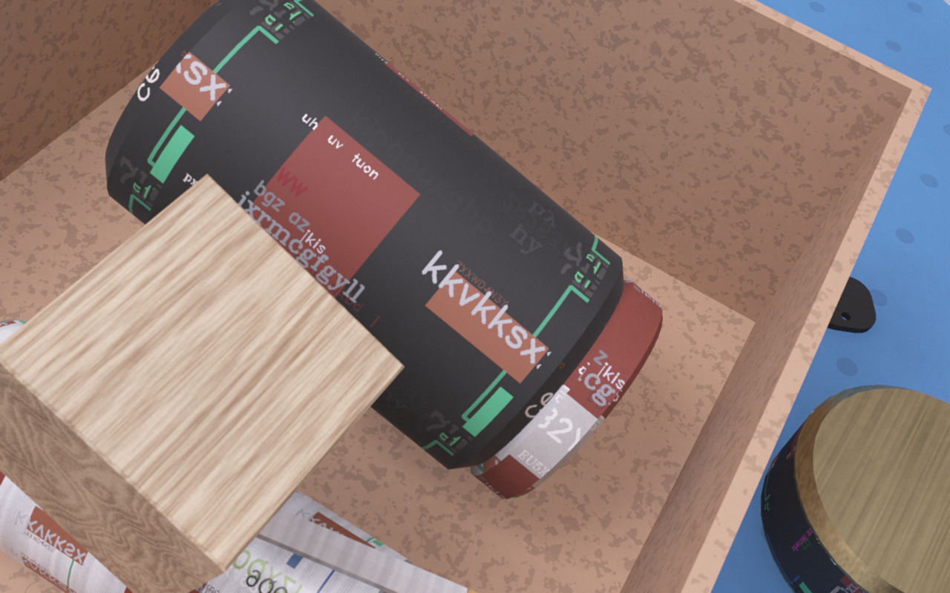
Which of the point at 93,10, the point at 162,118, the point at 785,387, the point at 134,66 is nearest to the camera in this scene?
the point at 785,387

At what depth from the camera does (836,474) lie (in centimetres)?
34.4

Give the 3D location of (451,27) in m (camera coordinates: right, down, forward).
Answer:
(-0.008, -0.096, 0.400)

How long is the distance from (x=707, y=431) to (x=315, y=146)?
0.156 metres

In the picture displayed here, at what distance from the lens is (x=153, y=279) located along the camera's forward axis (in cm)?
22.4

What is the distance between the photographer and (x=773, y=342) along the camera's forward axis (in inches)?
12.17

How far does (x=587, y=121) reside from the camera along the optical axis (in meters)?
0.397

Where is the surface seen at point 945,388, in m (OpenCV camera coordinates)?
(0.178, 0.035, 0.423)

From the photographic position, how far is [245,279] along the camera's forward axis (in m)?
0.234

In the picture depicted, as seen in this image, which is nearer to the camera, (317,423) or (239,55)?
(317,423)

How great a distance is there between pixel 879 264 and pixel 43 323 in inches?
13.73

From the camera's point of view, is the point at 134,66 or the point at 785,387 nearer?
the point at 785,387

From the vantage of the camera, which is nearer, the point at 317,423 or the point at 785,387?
the point at 317,423

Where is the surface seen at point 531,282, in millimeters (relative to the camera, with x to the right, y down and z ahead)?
(15, -4, 297)

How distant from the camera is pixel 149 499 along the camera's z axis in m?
0.209

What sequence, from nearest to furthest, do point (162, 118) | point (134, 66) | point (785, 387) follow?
point (785, 387) < point (162, 118) < point (134, 66)

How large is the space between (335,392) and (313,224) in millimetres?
70

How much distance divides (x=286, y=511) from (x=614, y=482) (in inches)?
4.92

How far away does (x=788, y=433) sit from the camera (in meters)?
0.395

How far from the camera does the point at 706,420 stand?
1.268ft

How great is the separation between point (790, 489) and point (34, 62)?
0.281 meters

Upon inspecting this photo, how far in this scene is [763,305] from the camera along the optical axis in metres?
0.412

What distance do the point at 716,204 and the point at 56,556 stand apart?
0.791ft
